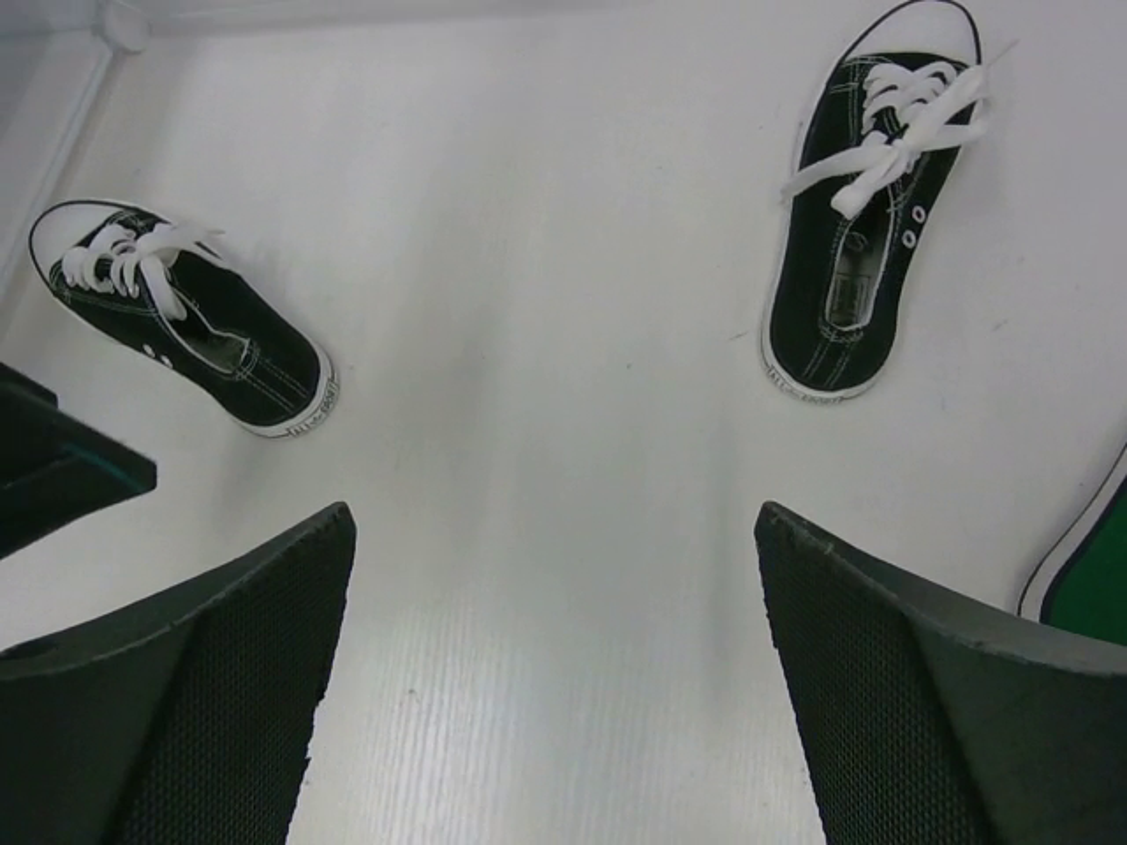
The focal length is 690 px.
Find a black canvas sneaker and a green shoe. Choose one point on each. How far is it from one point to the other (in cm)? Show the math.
Black canvas sneaker: pixel (134, 273), depth ≈ 37.3 cm
Green shoe: pixel (1075, 594), depth ≈ 27.9 cm
Gap across the image ≈ 46.9 cm
Depth gap = 37.3 - 27.9 = 9.4 cm
Total distance = sqrt(gap across the image^2 + depth gap^2) = sqrt(46.9^2 + 9.4^2) = 47.8 cm
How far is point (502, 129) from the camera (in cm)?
46.6
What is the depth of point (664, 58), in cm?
46.4
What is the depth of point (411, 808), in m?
0.326
